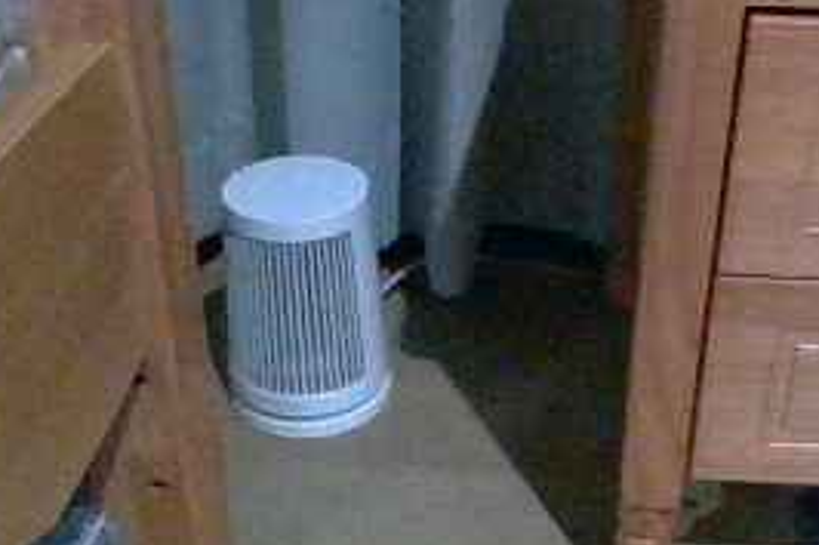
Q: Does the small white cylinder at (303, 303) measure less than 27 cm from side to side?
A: yes
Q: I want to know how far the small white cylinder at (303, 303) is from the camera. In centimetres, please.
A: 94 cm
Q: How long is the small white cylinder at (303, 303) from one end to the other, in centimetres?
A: 22 cm
